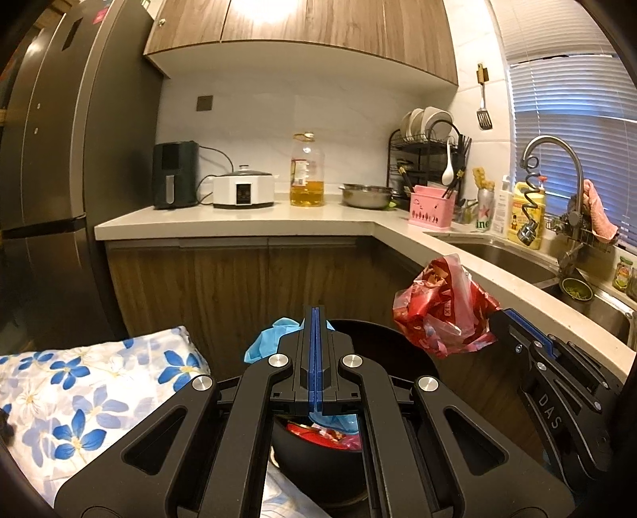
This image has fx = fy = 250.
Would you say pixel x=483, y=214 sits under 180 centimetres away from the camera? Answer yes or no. yes
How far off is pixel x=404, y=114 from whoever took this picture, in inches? The camera is 48.9 inches from pixel x=404, y=114.
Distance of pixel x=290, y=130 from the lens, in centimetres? Close to 116.1 centimetres.
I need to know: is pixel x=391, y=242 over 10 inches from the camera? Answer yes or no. yes
